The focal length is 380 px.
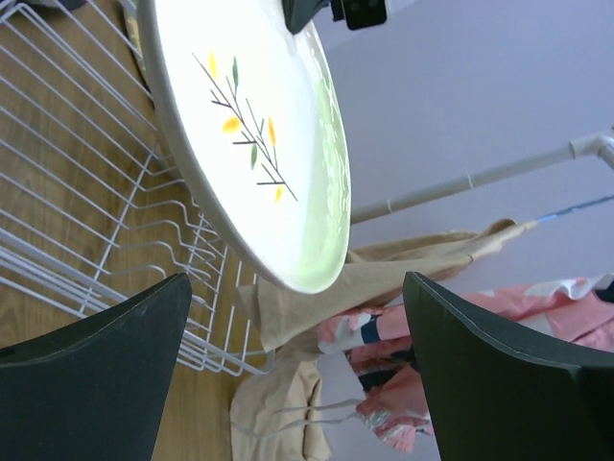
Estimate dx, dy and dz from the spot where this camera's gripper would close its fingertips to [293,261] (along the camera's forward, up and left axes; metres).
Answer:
(0.044, 0.005, 0.002)

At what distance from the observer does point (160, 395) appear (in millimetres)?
121

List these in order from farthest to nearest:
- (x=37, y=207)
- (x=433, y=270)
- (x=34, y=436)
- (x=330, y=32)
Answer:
(x=330, y=32)
(x=37, y=207)
(x=433, y=270)
(x=34, y=436)

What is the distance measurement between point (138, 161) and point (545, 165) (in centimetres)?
55.3

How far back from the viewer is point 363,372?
0.380 meters

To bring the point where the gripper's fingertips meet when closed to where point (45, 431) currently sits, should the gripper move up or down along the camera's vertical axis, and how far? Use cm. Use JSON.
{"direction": "down", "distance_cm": 1.8}

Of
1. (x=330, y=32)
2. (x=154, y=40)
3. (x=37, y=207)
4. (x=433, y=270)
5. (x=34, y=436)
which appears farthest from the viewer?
(x=330, y=32)

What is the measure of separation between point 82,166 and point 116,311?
38.9 centimetres

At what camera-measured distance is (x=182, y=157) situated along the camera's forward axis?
5.03 inches

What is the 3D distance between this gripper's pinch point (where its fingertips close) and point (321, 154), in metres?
0.142

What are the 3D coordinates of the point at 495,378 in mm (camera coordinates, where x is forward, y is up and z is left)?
(75, -30, -38)

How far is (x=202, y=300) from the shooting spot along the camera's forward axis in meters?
0.518

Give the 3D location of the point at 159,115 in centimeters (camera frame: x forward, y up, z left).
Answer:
(12.4, 3.9, 5.0)

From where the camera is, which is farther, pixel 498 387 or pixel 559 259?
pixel 559 259

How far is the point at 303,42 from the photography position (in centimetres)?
26.8

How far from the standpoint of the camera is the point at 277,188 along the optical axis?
0.630 feet

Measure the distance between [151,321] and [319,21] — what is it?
3.131ft

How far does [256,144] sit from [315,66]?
13.7cm

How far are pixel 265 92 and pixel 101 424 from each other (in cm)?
16.3

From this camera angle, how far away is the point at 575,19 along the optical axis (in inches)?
28.49

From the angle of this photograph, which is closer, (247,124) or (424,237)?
(247,124)

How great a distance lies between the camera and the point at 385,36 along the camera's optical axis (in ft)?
3.014

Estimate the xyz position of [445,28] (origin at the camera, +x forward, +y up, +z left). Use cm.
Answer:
(84.9, 46.4, -31.0)

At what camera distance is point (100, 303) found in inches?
15.10

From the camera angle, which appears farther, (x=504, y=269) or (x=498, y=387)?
(x=504, y=269)

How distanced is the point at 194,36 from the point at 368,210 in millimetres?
500

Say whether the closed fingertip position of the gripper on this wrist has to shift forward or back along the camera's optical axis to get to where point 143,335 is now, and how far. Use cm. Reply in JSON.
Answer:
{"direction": "back", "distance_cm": 4.0}
